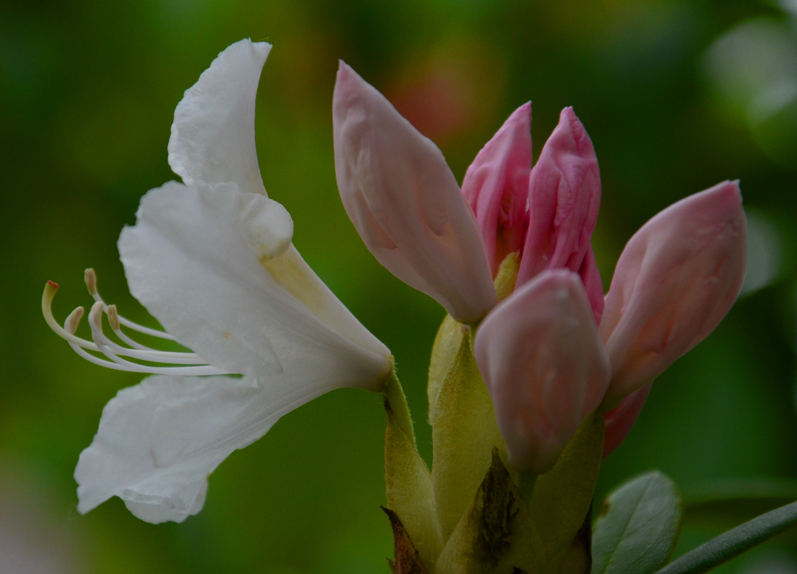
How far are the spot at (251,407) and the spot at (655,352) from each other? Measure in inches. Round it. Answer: 2 in
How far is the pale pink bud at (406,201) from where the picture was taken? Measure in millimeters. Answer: It's roughly 140 mm from the lens.
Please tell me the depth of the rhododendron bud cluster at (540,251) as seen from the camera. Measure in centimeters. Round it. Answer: Looks like 15 cm.
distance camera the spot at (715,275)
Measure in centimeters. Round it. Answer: About 14 cm.
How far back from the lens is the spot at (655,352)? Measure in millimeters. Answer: Somewhere near 143 mm.
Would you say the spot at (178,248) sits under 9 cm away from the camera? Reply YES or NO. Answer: NO
